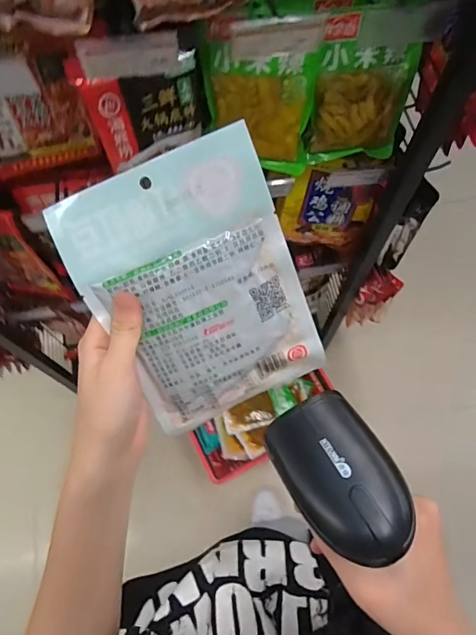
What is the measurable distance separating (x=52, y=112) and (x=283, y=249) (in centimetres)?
48.5

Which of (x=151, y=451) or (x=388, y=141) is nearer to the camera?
(x=388, y=141)

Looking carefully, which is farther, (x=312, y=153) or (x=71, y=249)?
(x=312, y=153)

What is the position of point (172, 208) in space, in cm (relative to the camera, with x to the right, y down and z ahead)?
(-4.2, -7.1, 27.7)

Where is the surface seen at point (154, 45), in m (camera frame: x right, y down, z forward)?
(-0.086, -0.281, 0.444)

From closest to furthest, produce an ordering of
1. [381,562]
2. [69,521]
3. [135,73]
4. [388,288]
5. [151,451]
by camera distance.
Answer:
[381,562], [69,521], [135,73], [388,288], [151,451]

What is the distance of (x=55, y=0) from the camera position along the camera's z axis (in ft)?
1.487

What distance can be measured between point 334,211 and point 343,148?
16.9cm

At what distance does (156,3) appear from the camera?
0.451 m

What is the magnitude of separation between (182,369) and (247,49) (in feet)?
1.185

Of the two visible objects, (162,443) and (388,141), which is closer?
(388,141)

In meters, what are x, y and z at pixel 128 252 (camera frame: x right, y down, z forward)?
(-0.073, -0.043, 0.285)

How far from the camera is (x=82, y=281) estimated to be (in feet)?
0.950

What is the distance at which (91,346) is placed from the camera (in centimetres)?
29.5

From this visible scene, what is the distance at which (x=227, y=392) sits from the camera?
33.8 centimetres

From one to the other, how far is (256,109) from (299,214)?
0.937 ft

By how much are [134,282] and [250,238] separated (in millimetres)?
84

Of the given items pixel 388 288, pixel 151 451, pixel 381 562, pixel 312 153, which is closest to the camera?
pixel 381 562

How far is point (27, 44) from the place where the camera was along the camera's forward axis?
525 mm

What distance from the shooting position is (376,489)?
261 millimetres

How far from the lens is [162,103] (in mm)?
553

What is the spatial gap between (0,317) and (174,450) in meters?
0.615

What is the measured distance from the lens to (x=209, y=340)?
31.2 centimetres
